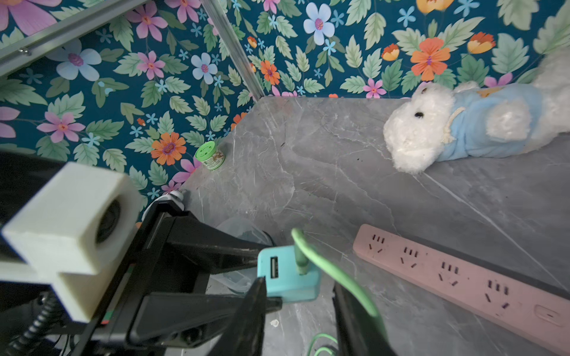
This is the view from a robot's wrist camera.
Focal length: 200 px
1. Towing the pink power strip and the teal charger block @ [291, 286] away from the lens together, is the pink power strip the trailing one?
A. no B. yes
A
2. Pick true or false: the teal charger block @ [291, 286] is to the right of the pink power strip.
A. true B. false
B
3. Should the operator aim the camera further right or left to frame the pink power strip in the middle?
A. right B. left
A
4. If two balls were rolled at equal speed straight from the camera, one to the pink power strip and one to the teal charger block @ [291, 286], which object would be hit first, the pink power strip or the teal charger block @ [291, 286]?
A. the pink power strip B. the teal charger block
B
